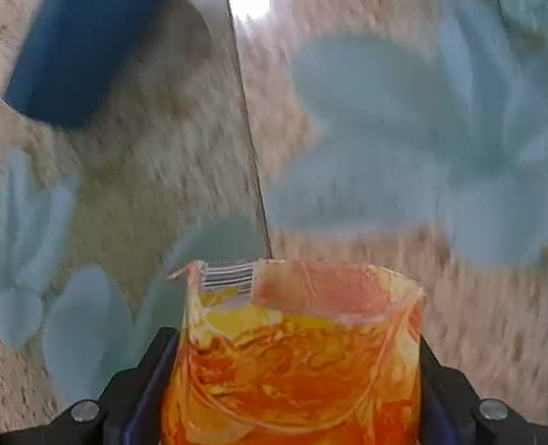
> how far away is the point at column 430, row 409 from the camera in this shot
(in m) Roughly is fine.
0.08 m.
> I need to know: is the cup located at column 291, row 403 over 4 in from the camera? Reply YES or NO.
NO.
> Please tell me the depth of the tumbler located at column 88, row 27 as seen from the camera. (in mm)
195 mm.
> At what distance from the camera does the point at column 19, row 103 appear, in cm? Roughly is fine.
20 cm.
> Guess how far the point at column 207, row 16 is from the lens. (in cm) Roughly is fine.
23 cm.
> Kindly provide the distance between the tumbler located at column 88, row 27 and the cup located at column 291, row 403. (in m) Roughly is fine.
0.23 m.
